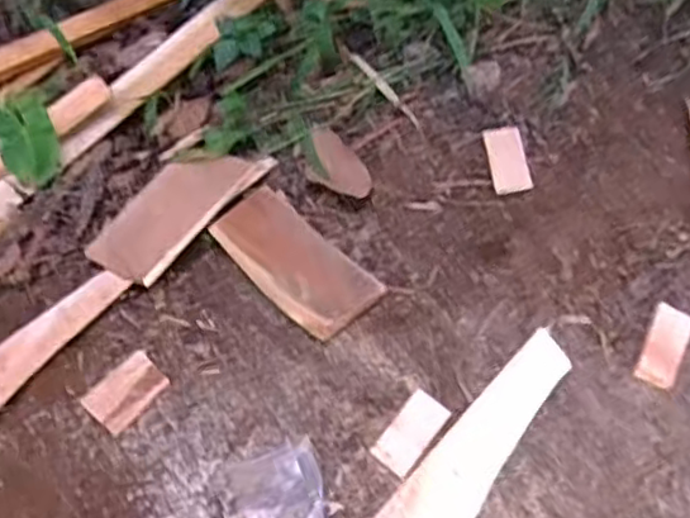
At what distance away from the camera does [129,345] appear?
0.750m

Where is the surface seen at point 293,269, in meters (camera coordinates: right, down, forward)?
(-0.052, 0.010, 0.782)

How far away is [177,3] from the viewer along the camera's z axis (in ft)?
3.955

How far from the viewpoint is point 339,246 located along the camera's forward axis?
2.621 feet

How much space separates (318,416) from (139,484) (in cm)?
16.7

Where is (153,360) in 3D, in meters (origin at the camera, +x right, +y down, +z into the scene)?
(-0.182, 0.096, 0.741)

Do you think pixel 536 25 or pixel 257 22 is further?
pixel 257 22

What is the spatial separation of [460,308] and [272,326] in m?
0.180

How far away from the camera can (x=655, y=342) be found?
2.457 feet

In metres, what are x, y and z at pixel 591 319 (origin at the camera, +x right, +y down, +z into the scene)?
(0.232, 0.057, 0.758)

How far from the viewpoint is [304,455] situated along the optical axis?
0.650 m

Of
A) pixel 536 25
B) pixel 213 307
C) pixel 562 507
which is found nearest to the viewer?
pixel 562 507

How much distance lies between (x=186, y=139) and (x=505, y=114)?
0.391m

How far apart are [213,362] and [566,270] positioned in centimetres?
35.1

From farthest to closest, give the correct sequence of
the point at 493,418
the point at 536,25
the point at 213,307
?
the point at 536,25
the point at 213,307
the point at 493,418

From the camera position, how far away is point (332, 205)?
83.3cm

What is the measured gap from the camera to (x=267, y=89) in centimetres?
104.2

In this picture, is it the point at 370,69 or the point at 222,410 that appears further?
the point at 370,69

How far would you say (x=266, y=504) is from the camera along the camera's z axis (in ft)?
2.144

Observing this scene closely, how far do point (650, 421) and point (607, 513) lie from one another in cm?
9.3

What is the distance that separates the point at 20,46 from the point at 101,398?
654mm

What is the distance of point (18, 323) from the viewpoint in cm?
78.5

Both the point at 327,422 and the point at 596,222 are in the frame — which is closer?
the point at 327,422
